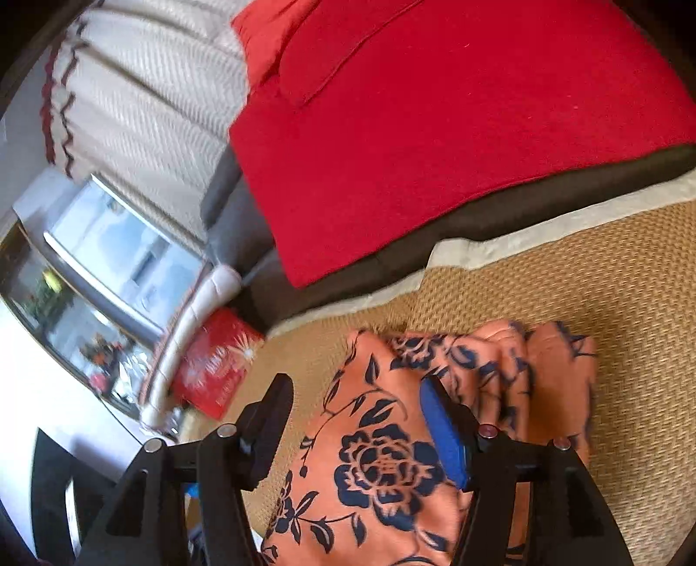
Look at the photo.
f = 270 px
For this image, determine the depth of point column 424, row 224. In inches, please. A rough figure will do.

15 in

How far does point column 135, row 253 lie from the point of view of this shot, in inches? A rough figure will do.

42 in

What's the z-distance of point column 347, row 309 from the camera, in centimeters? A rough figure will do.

53 cm

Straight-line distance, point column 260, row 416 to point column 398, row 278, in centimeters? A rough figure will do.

43 cm

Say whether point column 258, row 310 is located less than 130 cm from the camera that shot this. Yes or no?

yes

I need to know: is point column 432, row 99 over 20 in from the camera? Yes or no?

no

